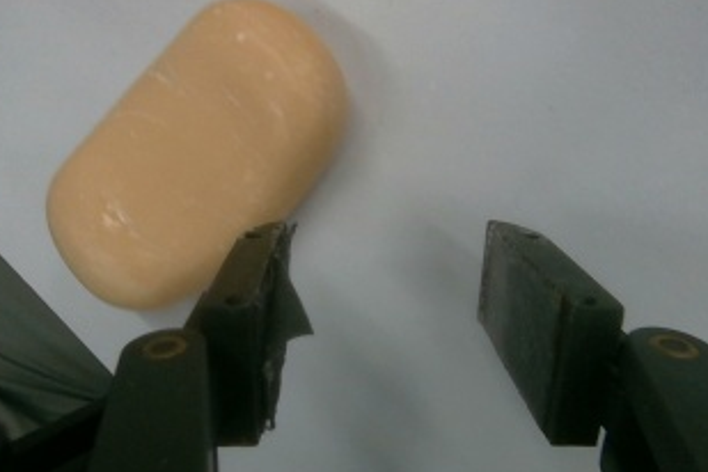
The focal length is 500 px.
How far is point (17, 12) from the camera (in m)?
0.180
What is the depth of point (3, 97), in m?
0.181
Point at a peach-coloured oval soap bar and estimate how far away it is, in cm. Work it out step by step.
Pixel: (200, 147)
Opposite edges: (86, 288), (315, 35)
Span in pixels = sqrt((315 - 86)^2 + (288 - 35)^2) = 341 px
Real span ≈ 9.4 cm
Depth = focal length * real span / span in pixels = 500 * 9.4 / 341 = 13.8 cm
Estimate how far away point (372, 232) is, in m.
0.145
